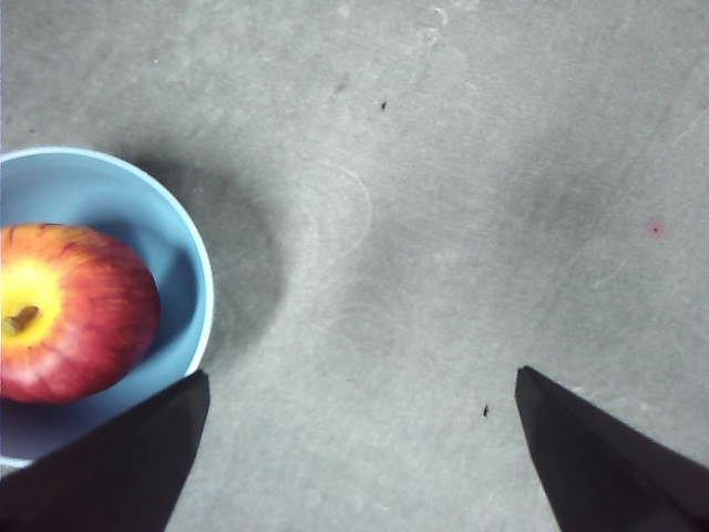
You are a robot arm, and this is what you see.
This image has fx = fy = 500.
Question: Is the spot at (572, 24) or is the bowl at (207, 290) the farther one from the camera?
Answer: the spot at (572, 24)

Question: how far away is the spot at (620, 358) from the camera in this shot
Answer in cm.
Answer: 25.8 cm

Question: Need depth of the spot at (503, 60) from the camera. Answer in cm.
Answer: 27.1 cm

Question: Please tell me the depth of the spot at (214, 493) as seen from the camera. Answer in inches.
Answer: 9.3 in

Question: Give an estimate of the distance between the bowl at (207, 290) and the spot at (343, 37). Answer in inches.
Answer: 6.2 in

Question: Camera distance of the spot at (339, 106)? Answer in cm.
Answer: 26.2 cm

